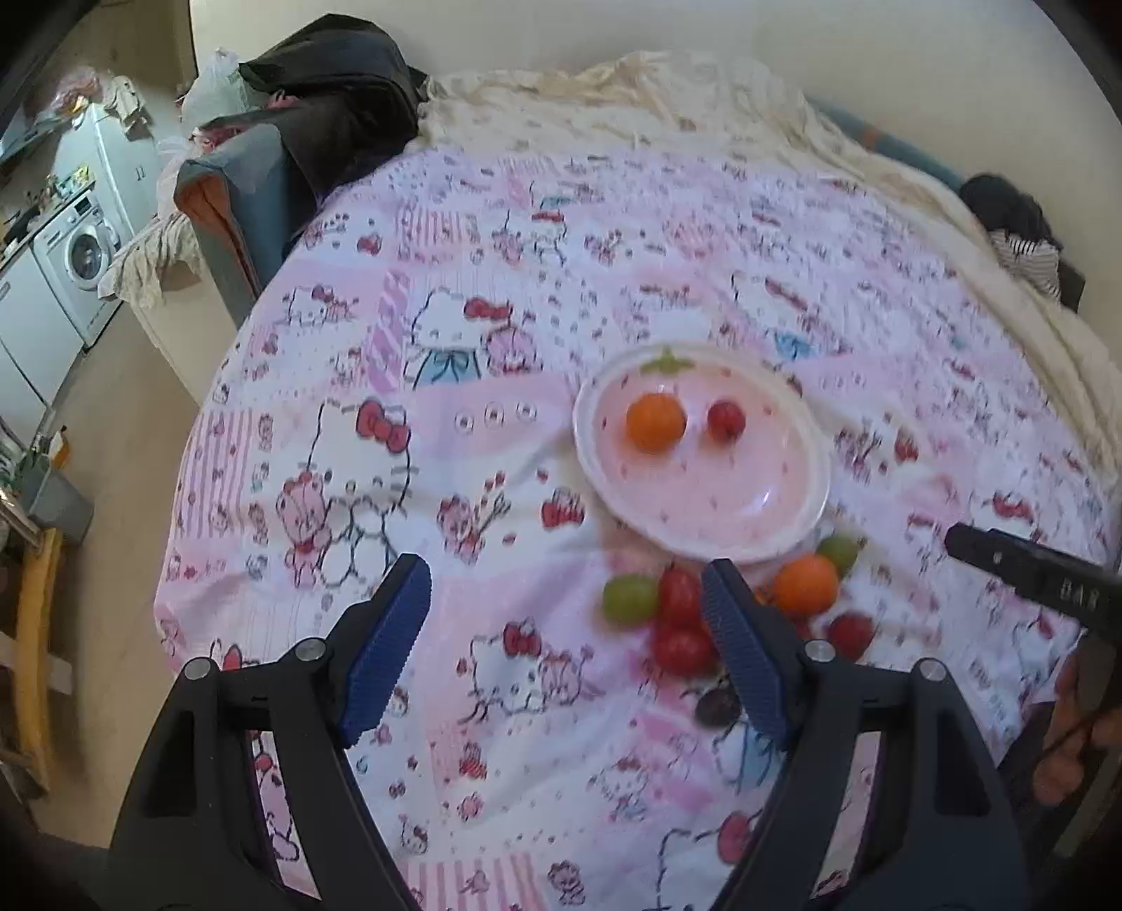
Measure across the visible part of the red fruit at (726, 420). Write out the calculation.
Real span: about 3.4 cm
Opposite edges: (725, 444), (727, 399)
Span in pixels = sqrt((727 - 725)^2 + (444 - 399)^2) = 45 px
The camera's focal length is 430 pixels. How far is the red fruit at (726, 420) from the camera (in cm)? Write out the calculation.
Distance = focal length * real span / span in pixels = 430 * 3.4 / 45 = 32.5 cm
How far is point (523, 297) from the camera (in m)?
0.384
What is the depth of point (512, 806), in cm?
16.2
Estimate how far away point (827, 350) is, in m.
0.364
